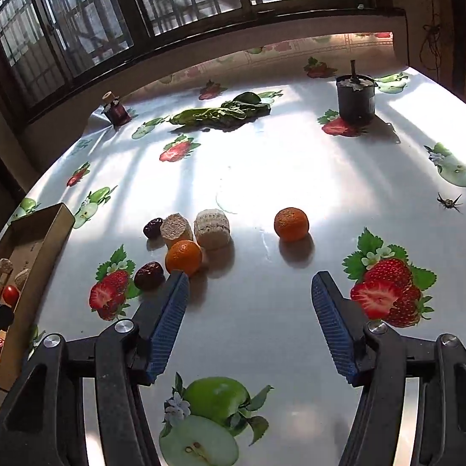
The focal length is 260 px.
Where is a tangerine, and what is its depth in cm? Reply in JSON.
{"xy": [291, 223], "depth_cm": 21.7}
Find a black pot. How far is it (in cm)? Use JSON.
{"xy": [355, 102], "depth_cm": 32.6}
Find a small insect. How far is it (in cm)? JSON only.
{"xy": [449, 204], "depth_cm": 20.4}
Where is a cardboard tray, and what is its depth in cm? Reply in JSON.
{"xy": [32, 242], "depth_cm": 34.7}
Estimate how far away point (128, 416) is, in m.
0.041
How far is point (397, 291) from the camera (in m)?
0.169
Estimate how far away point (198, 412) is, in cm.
14.1
